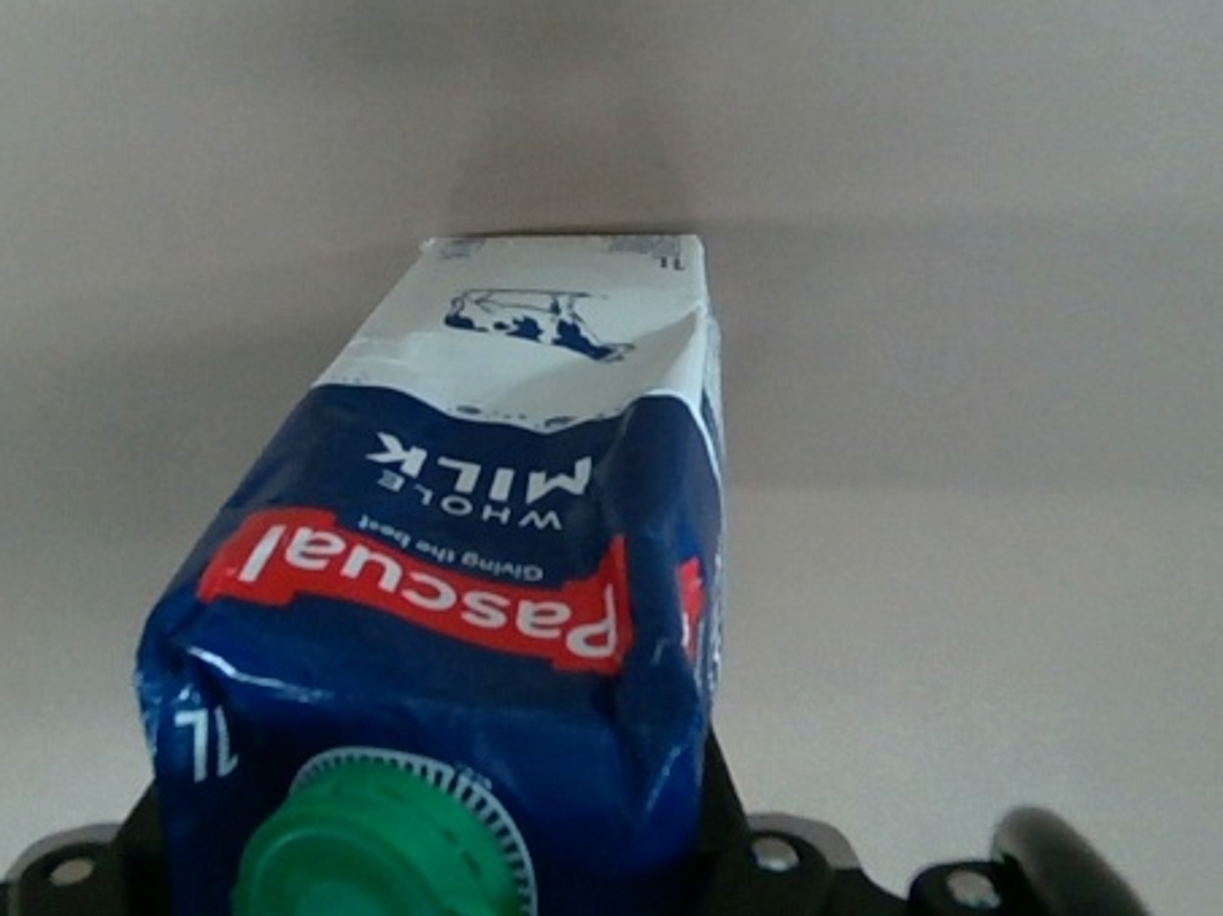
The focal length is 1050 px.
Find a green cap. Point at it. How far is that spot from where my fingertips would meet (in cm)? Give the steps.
Where the fingertips would meet: pixel (451, 750), depth ~ 16.4 cm
Green cap: pixel (379, 893), depth ~ 11.6 cm
Forward = object depth - fingertip depth = 11.6 - 16.4 = -4.8 cm
Right of the fingertips ~ -0.5 cm
Down from the fingertips ~ -0.1 cm
Total distance = sqrt(forward**2 + right**2 + down**2) = sqrt((-4.8)**2 + (-0.5)**2 + (-0.1)**2) = 4.8 cm
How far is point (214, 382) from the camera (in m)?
0.303
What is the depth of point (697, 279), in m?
0.238
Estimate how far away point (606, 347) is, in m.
0.216
